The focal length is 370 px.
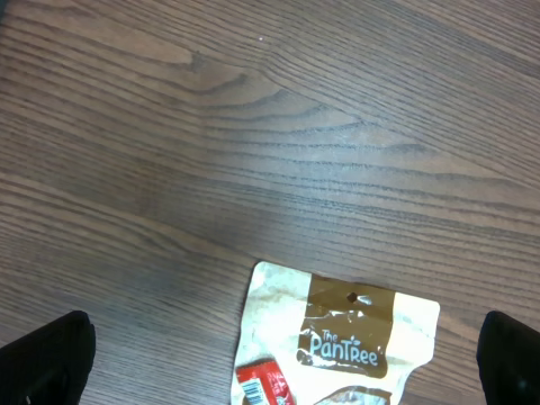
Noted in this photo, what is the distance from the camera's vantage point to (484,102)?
0.918 ft

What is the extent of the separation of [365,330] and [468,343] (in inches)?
3.99

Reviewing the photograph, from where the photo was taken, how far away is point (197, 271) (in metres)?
0.273

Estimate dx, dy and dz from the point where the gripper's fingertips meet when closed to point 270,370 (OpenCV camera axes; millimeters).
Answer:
(-2, 87, 167)

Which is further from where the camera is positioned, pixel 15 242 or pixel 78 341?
pixel 15 242

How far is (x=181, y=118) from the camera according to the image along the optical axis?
0.262 meters

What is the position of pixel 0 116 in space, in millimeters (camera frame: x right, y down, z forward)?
(-182, -58, 251)

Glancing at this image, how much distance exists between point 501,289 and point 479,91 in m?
0.163

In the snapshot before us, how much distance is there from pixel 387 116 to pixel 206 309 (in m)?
0.200

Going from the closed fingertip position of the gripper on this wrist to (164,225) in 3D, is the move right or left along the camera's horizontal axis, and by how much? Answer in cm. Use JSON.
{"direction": "left", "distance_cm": 7.8}

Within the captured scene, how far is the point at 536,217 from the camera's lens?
29.3cm

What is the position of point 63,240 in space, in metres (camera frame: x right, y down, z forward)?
(-0.146, 0.027, 0.263)

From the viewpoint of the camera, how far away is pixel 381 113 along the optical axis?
0.274 m

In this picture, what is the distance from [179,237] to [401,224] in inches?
6.68

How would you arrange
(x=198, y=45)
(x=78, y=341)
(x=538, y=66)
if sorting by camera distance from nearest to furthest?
(x=78, y=341), (x=198, y=45), (x=538, y=66)

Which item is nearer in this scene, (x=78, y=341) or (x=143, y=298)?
(x=78, y=341)

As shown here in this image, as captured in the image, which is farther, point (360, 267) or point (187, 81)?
point (360, 267)

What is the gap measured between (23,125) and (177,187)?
0.364 ft

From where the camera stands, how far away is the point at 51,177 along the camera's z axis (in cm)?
25.8

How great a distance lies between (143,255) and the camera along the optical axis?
10.57 inches

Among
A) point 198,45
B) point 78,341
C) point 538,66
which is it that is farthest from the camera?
point 538,66

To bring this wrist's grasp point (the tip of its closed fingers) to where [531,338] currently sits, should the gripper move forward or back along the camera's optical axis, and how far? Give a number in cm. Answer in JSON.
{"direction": "back", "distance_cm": 2.2}

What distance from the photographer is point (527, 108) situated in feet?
0.930

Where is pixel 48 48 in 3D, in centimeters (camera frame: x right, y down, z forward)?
(-14.9, -10.4, 25.0)

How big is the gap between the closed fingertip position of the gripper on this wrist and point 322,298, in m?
0.186

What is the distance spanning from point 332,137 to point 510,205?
0.159 m

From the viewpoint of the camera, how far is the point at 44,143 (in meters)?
0.255
